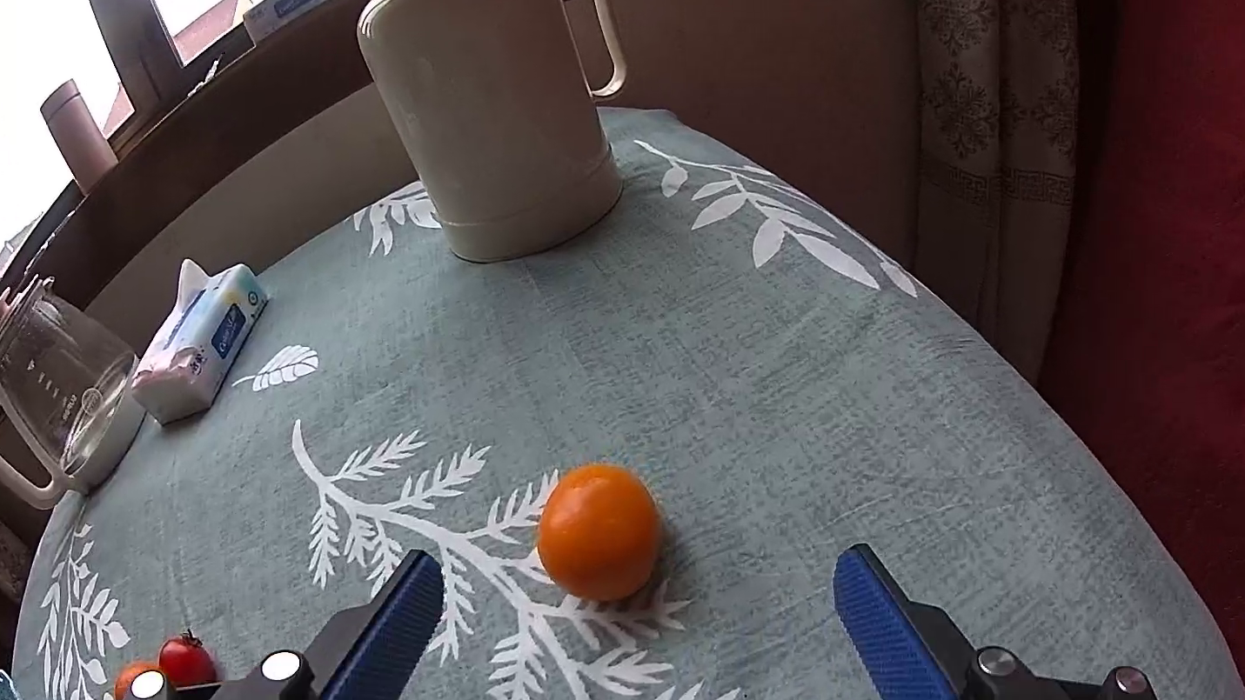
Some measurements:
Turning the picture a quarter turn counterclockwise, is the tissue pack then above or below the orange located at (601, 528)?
below
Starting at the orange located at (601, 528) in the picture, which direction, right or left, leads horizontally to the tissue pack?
left
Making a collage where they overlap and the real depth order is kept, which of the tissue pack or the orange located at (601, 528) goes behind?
the tissue pack
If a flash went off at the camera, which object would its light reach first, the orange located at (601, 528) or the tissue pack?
the orange
